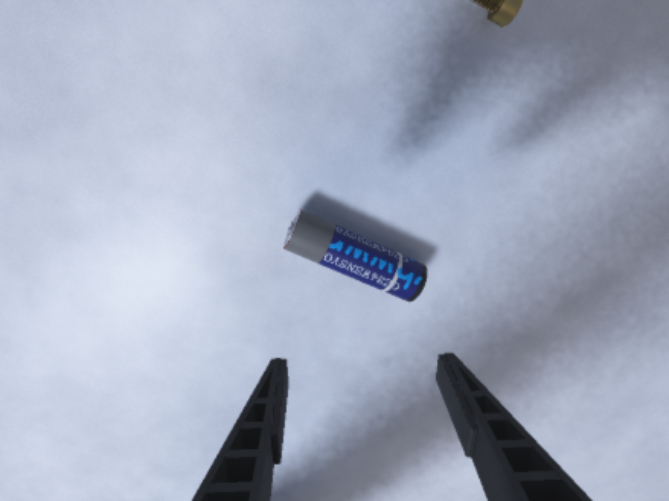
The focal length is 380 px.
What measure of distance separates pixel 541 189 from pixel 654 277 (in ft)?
0.302

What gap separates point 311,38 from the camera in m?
0.159

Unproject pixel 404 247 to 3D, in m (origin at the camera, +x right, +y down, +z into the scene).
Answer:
(0.037, -0.002, 0.199)

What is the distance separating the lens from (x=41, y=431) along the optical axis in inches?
9.22

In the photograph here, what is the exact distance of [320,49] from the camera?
161mm

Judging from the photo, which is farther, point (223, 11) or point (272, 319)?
point (272, 319)

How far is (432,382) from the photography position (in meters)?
0.237

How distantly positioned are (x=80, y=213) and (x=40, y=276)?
0.143ft

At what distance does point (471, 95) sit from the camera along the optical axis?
172mm

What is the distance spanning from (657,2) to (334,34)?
13.8 centimetres

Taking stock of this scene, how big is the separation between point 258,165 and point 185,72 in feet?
0.161

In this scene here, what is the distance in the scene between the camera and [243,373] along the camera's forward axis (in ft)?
0.740

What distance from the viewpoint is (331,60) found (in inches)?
6.40

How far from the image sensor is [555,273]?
0.211 meters

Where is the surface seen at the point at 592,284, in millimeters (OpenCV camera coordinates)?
(144, 19, 215)
